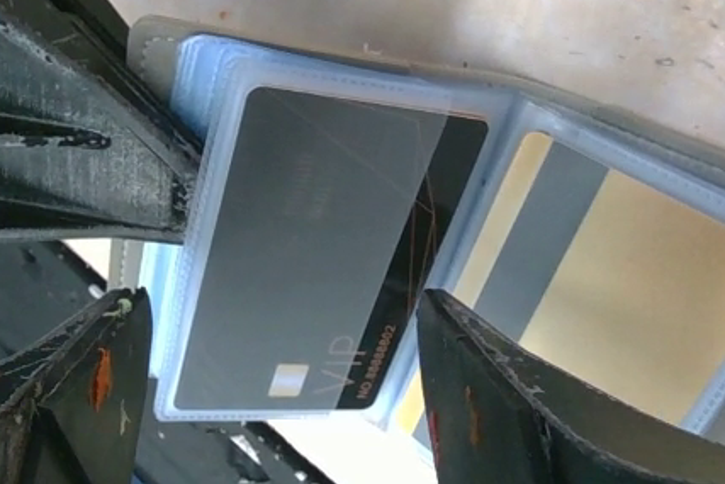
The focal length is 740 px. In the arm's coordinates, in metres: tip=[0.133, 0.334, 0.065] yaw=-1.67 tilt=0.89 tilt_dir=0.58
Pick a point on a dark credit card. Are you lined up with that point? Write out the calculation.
Dark credit card: pixel (348, 172)
Where the gripper would land if lowered straight down: (345, 278)
Error right in the image ≈ 0.004 m
Error up in the image ≈ 0.026 m
Image right, in the arm's axes = (cos(yaw), sin(yaw)) = (cos(-1.67), sin(-1.67)) = (-0.099, -0.995)
Image up, in the arm's axes = (-sin(yaw), cos(yaw)) = (0.995, -0.099)
Move = error right × image right + error up × image up = 0.004 × (-0.099, -0.995) + 0.026 × (0.995, -0.099) = (0.025, -0.007) m
Goal = tip + move = (0.133, 0.334) + (0.025, -0.007) = (0.158, 0.327) m
Length of the move = √(0.025² + (-0.007)²) = 0.026 m
Lined up (within 0.02 m)? 0.026 ≥ 0.02, so no
